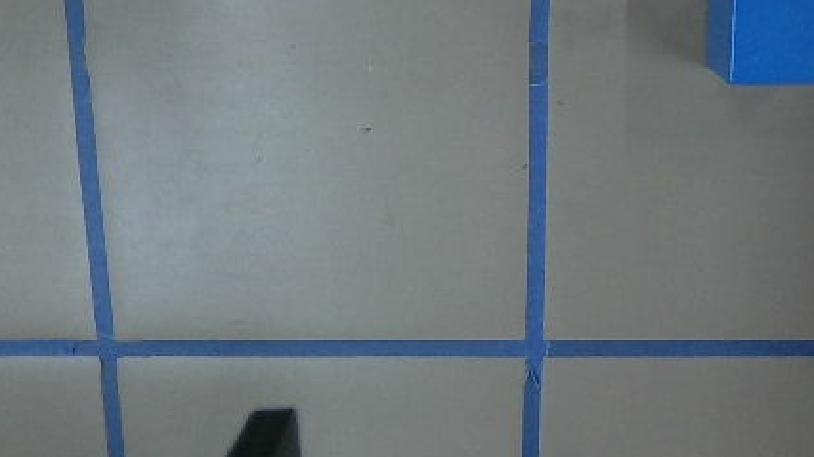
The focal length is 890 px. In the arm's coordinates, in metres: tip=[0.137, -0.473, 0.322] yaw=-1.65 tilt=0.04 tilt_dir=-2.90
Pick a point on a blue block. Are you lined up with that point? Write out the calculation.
Blue block: pixel (769, 21)
Spot straight below the gripper: (518, 128)
Error right in the picture ≈ 0.120 m
Error up in the picture ≈ 0.058 m
Picture right, in the arm's axes = (cos(yaw), sin(yaw)) = (cos(-1.65), sin(-1.65)) = (-0.079, -0.997)
Picture up, in the arm's axes = (-sin(yaw), cos(yaw)) = (0.997, -0.079)
Move = error right · picture right + error up · picture up = 0.120 · (-0.079, -0.997) + 0.058 · (0.997, -0.079) = (0.048, -0.124) m
New position = tip + move = (0.137, -0.473) + (0.048, -0.124) = (0.185, -0.597) m
Length of the move = √(0.048² + (-0.124)²) = 0.133 m
Lined up (within 0.02 m)? 0.133 ≥ 0.02, so no
